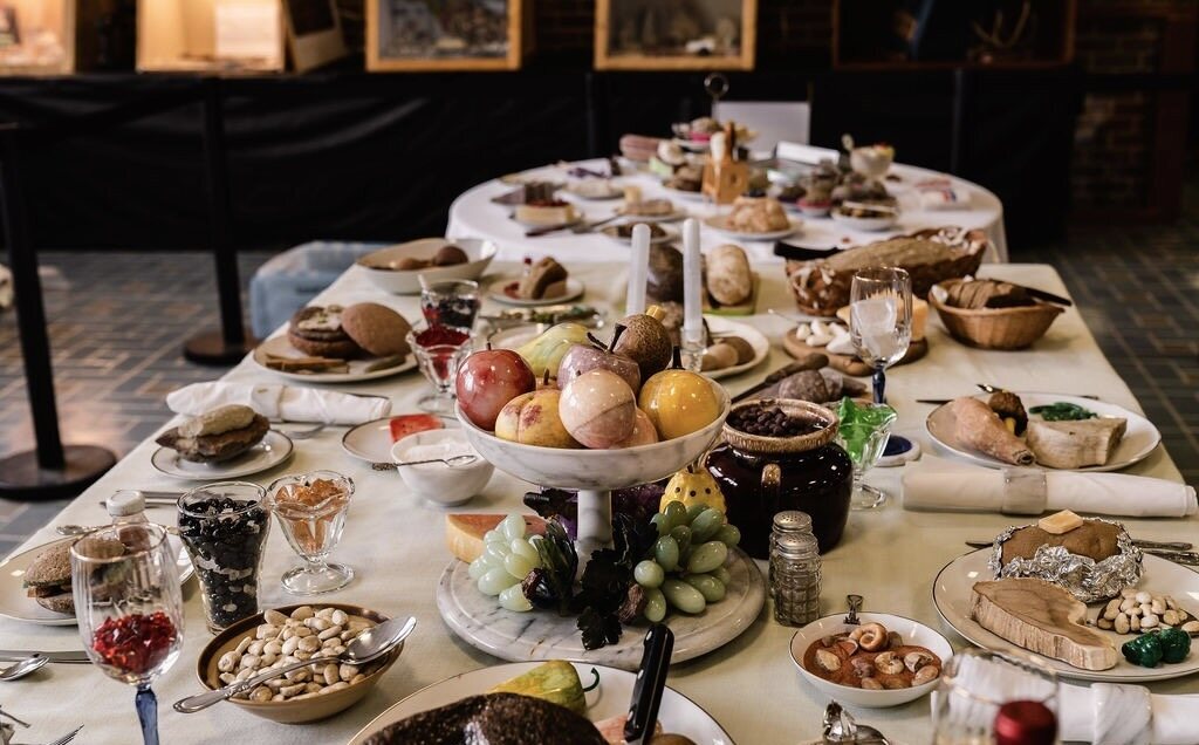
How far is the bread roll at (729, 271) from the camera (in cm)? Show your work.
Opposite edges: (729, 243), (729, 307)
Actual size ≈ 12.0 cm
Size in pixels = 307 − 243 = 64 px
Focal length ≈ 1260 px
Depth = focal length × actual size / size in pixels = 1260 × 12.0 / 64 = 236.2 cm
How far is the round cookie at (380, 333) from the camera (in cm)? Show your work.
Opposite edges: (341, 327), (411, 327)
Actual size ≈ 11.6 cm
Size in pixels = 411 − 341 = 70 px
Depth = focal length × actual size / size in pixels = 1260 × 11.6 / 70 = 208.8 cm
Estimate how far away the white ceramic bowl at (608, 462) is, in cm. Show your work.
Opposite edges: (462, 429), (730, 406)
Actual size ≈ 24.4 cm
Size in pixels = √((730 − 462)² + (429 − 406)²) = 269 px
Depth = focal length × actual size / size in pixels = 1260 × 24.4 / 269 = 114.3 cm
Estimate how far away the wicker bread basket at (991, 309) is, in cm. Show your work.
Opposite edges: (928, 295), (1059, 316)
Actual size ≈ 22.6 cm
Size in pixels = √((1059 − 928)² + (316 − 295)²) = 133 px
Depth = focal length × actual size / size in pixels = 1260 × 22.6 / 133 = 214.1 cm
